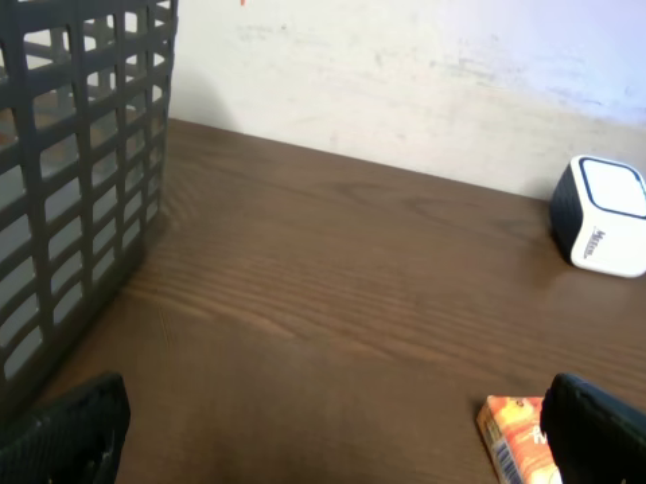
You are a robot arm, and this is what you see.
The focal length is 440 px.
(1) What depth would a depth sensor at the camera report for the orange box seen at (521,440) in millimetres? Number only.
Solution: 244
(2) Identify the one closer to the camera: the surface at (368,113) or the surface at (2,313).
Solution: surface at (2,313)
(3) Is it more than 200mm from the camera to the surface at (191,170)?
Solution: yes
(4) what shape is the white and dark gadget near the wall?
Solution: a cube with rounded corners
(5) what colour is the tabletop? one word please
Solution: brown
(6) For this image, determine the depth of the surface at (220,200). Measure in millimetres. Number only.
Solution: 460
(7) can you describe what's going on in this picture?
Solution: a wooden surface runs up to a scuffed, pale wall, with a dark plastic lattice basket on the left and a small white and dark cube-like gadget on the right. a small orange packet with a barcode sits near the bottom right, partly hidden by a black gripper finger. another gripper finger pokes in at the bottom left.
